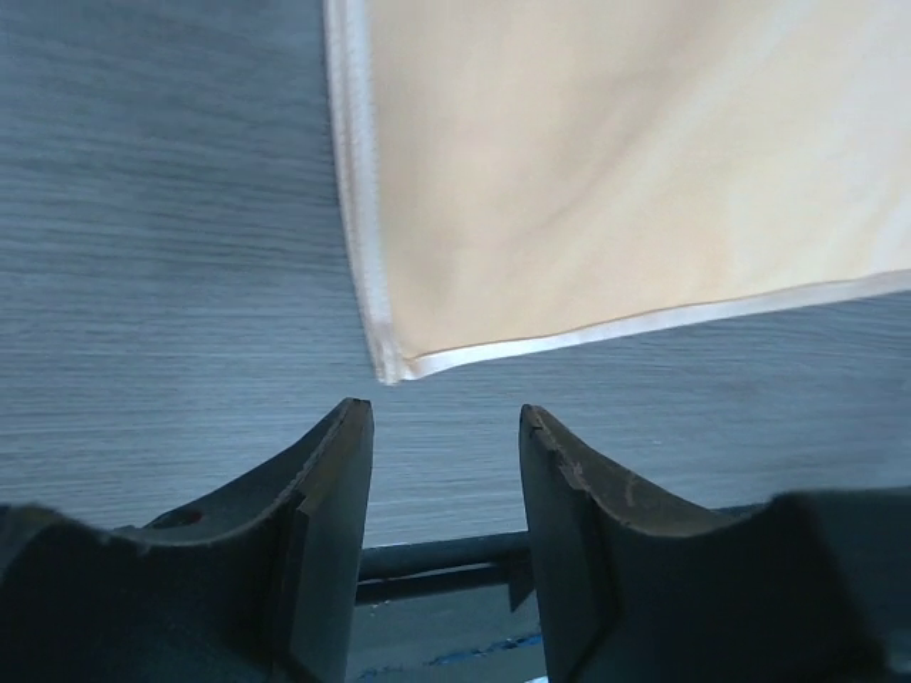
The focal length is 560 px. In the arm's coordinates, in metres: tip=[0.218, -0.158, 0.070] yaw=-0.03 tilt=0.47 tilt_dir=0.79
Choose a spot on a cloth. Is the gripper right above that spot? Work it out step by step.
Cloth: pixel (571, 171)
Going straight down, the gripper lands at: (388, 312)
Gap right in the picture ≈ 0.067 m
Gap up in the picture ≈ 0.045 m
Picture right, in the arm's axes = (cos(yaw), sin(yaw)) = (cos(-0.03), sin(-0.03)) = (1.000, -0.030)
Picture up, in the arm's axes = (-sin(yaw), cos(yaw)) = (0.030, 1.000)
Move = gap right × picture right + gap up × picture up = 0.067 × (1.000, -0.030) + 0.045 × (0.030, 1.000) = (0.068, 0.043) m
Target = tip + move = (0.218, -0.158) + (0.068, 0.043) = (0.286, -0.115) m
Length of the move = √(0.068² + 0.043²) = 0.080 m
Lined up (within 0.02 m)? 0.080 ≥ 0.02, so no
